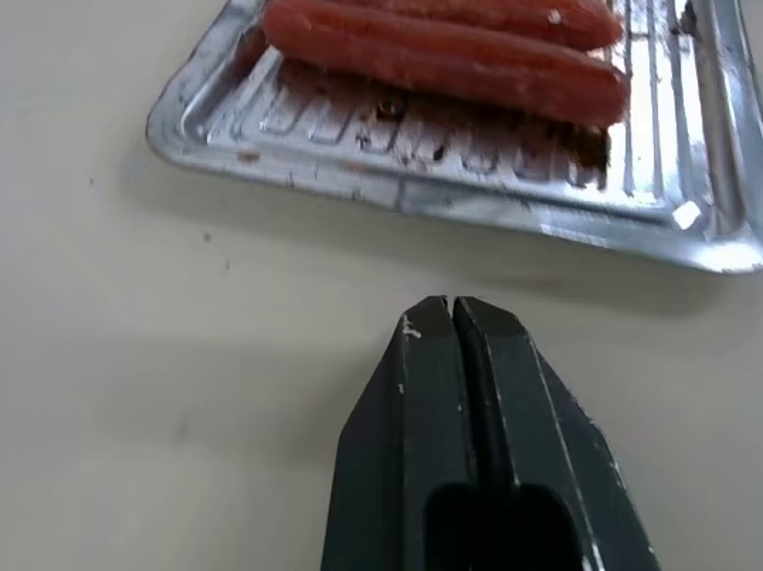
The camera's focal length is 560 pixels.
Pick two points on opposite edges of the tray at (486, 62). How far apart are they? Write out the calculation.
Actual span ≈ 15.3 cm
Edge pixels: (222, 12), (762, 115)
Span in the image = sqrt((762 - 222)^2 + (115 - 12)^2) = 550 px
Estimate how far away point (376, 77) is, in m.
0.149
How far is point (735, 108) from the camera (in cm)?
14.3
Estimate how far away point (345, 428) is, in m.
0.067
